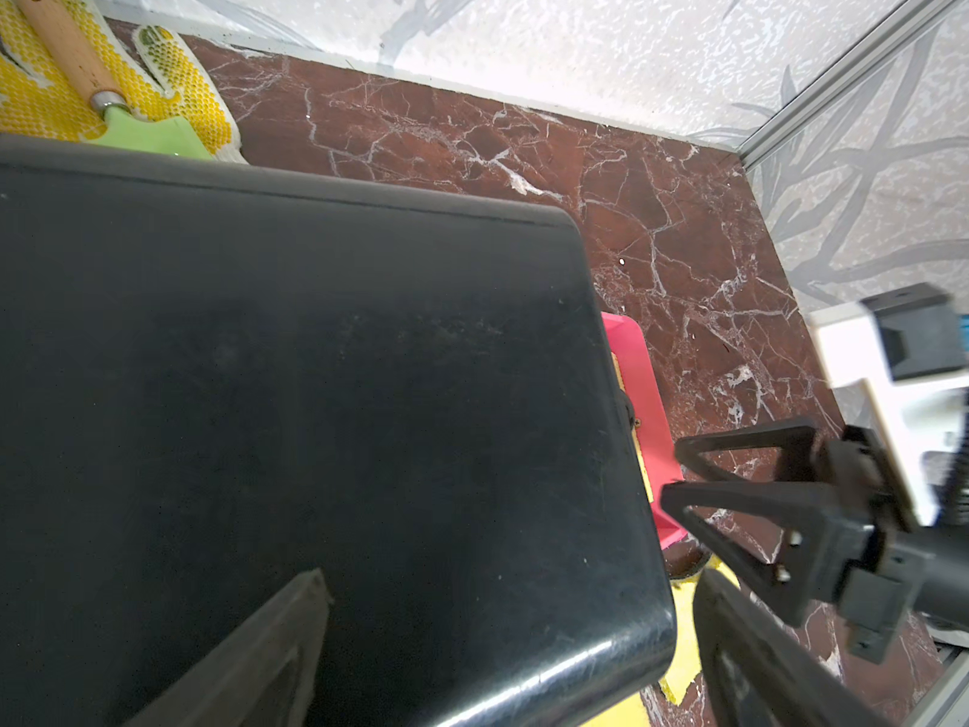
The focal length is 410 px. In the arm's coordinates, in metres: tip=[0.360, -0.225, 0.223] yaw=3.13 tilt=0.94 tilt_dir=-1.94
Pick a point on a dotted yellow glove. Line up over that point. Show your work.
Dotted yellow glove: at (27, 94)
Spot straight below the gripper: (469, 583)
Gap right in the image ≈ -0.242 m
Gap up in the image ≈ 0.253 m
Image right, in the arm's axes = (cos(yaw), sin(yaw)) = (cos(3.13), sin(3.13)) = (-1.000, 0.012)
Image up, in the arm's axes = (-sin(yaw), cos(yaw)) = (-0.012, -1.000)
Move = gap right * image right + gap up * image up = -0.242 * (-1.000, 0.012) + 0.253 * (-0.012, -1.000) = (0.239, -0.256) m
New position = tip + move = (0.360, -0.225) + (0.239, -0.256) = (0.599, -0.481) m
Distance to move = sqrt(0.239^2 + (-0.256)^2) = 0.350 m
Lined up to begin with (within 0.02 m)? 0.350 >= 0.02, so no
